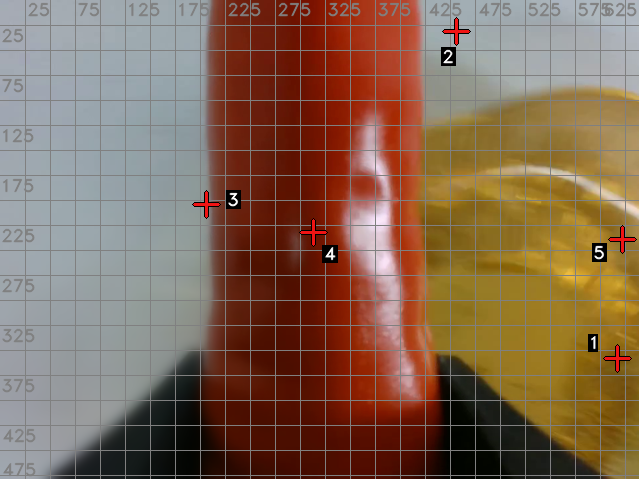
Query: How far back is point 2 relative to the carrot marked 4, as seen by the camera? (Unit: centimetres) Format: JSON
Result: {"estimate_cm": 17.7}
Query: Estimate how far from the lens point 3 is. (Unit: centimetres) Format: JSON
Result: {"estimate_cm": 24.6}
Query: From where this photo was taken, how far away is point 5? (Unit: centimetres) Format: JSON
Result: {"estimate_cm": 26.8}
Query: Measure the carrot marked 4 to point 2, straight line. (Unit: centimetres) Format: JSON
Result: {"estimate_cm": 20.7}
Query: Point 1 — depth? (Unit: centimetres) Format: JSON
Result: {"estimate_cm": 28.3}
